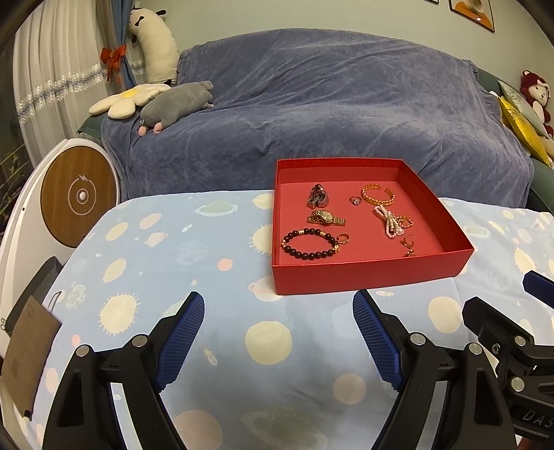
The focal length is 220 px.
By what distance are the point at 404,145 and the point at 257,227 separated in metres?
0.681

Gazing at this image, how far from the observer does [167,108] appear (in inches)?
34.22

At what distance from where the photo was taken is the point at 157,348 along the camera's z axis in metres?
0.066

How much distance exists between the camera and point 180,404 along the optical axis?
0.140 metres

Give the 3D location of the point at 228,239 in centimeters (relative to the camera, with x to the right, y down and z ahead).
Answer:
(-6.8, 2.0, 30.5)

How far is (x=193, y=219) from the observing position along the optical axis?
350 millimetres

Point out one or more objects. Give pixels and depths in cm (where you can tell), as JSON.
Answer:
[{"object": "brown tag", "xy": [29, 351]}, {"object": "small ring", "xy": [355, 200]}, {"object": "blue-covered sofa", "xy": [314, 102], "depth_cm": 95.1}, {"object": "silver watch", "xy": [318, 195], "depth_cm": 35.3}, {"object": "gold cuff", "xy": [378, 196], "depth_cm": 35.7}, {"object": "dark bead bracelet", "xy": [309, 243]}]

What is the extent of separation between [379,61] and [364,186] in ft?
3.427

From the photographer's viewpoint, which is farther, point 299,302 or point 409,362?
point 299,302

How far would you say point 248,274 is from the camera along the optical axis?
257mm

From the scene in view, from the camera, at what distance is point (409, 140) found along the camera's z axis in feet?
2.221

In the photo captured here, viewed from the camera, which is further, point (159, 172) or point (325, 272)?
point (159, 172)

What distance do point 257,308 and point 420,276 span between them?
0.185 metres

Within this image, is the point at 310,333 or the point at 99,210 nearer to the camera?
the point at 310,333

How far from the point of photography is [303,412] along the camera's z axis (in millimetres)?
136

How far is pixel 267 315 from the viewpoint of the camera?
0.214m

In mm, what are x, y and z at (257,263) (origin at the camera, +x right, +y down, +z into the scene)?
(-24, 47, 269)

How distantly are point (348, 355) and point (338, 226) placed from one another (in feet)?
0.595
